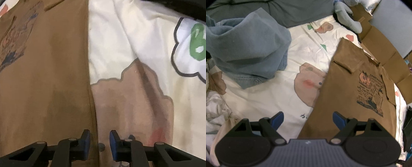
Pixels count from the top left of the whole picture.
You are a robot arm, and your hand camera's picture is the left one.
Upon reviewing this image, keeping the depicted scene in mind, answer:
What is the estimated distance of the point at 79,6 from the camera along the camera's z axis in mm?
281

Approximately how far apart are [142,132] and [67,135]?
0.322 feet

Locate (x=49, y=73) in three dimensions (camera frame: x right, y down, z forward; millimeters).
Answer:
(-93, -20, 243)

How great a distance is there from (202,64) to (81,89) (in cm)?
15.4

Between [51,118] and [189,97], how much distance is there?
0.609 ft

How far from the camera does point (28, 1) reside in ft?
1.61

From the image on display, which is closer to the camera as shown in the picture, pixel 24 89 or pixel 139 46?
pixel 139 46

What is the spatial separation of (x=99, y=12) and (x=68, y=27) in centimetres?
6.9

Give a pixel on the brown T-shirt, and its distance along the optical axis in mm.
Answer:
[34,75], 264 mm

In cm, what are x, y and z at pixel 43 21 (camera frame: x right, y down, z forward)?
(-15.0, -16.3, 33.4)

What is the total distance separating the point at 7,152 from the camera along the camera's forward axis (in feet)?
0.79

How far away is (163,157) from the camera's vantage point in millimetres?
67

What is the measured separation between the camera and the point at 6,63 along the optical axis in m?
0.36

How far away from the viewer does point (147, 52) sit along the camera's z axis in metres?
0.16

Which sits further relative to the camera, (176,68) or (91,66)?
(91,66)

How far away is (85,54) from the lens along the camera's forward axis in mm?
217

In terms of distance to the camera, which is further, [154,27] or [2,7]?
[2,7]

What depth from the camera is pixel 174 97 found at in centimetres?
14.1
